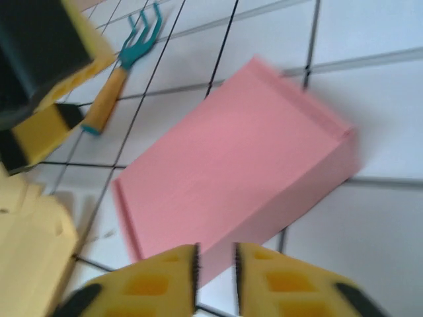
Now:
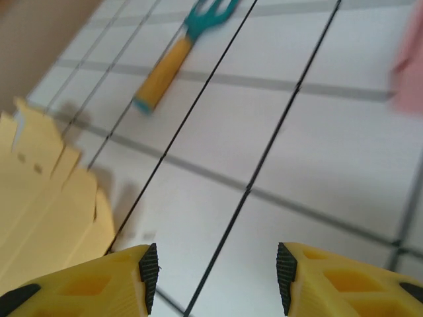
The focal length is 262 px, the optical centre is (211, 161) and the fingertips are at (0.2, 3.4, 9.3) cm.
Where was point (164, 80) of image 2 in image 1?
[106, 105]
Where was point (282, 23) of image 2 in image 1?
[195, 39]
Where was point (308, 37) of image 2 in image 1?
[214, 45]
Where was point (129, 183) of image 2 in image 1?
[88, 196]
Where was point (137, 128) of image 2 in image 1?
[90, 149]
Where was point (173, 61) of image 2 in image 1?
[111, 88]
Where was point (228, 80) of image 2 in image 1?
[159, 91]
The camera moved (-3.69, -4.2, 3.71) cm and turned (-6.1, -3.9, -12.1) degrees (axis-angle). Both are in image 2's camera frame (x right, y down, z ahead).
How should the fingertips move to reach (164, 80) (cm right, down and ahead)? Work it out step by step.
Same point in image 1: (106, 105)
Lens distortion: small
With the camera's turn undone = (106, 105) rotated by (6.1, 3.9, 12.1) degrees = (140, 58)
Shift in x = 140 - 164 = -24 px
Pixels from centre = 140 - 211 = -71 px
Depth = (focal length × move right - pixels from centre × move ahead) / shift = (262 × (-3.69) - (-71) × 3.71) / (-24) = (-966.78 - (-263.41)) / (-24) = -703.37 / (-24) = 29.3 cm
Right of the camera = (x - centre x) × depth / focal length = (164 - 211) × 29.3 / 262 = -5.3 cm
Down from the camera = (y - centre y) × depth / focal length = (80 - 161) × 29.3 / 262 = -9.1 cm
Offset = (right, down, depth) - fingertips = (-5.3, -9.1, 29.3) - (0.2, 3.4, 9.3) = (-5.5, -12.5, 20.0) cm
Between the fingers? no
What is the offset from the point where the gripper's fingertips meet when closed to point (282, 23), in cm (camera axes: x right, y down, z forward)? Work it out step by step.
Same point in image 1: (195, 39)
Lens distortion: small
With the camera's turn undone = (195, 39) rotated by (6.1, 3.9, 12.1) degrees = (243, 4)
Shift in x = 243 - 282 = -39 px
Pixels from centre = 243 - 211 = 32 px
Depth = (focal length × move right - pixels from centre × move ahead) / shift = (262 × (-3.69) - 32 × 3.71) / (-39) = (-966.78 - 118.72) / (-39) = -1085.5 / (-39) = 27.8 cm
Right of the camera ≈ 7.7 cm
Down from the camera ≈ -14.7 cm
Offset = (right, down, depth) - fingertips = (7.7, -14.7, 27.8) - (0.2, 3.4, 9.3) = (7.5, -18.1, 18.5) cm
Between the fingers? no
